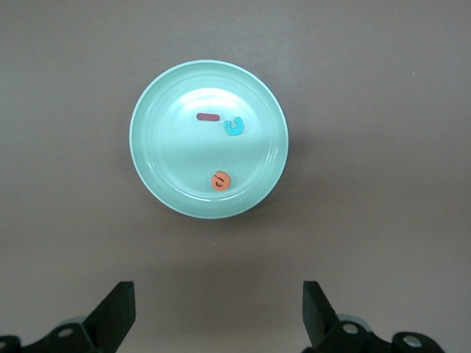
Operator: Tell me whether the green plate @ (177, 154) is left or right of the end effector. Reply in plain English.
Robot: The green plate @ (177, 154) is positioned to the gripper's left.
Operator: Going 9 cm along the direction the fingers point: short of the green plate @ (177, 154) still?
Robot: Yes.
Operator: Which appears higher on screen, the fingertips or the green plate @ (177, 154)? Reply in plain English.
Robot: The green plate @ (177, 154) is higher in the camera image.
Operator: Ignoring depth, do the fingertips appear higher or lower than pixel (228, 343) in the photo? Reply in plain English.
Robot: In the photo, the fingertips appear higher than pixel (228, 343).
